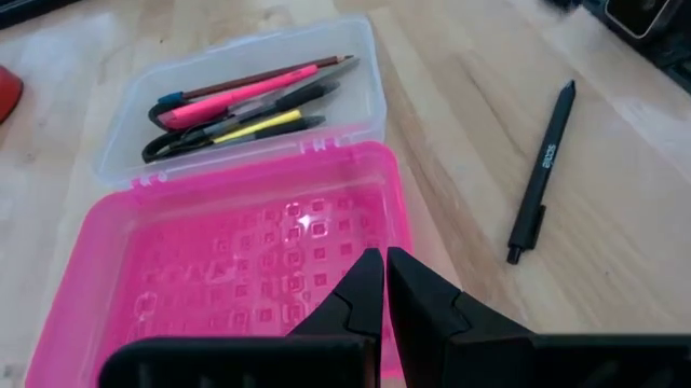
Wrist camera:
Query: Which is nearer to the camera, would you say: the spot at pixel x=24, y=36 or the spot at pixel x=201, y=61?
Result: The spot at pixel x=201, y=61.
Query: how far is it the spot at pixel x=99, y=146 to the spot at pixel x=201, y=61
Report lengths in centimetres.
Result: 13.0 cm.
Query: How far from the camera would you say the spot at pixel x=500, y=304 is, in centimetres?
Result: 19.0 cm.
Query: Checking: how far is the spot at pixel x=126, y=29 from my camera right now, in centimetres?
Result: 45.1 cm.
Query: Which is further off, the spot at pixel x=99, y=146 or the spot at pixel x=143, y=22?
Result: The spot at pixel x=143, y=22.
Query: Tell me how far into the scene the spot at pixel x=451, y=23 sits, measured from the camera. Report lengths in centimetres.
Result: 32.1 cm.
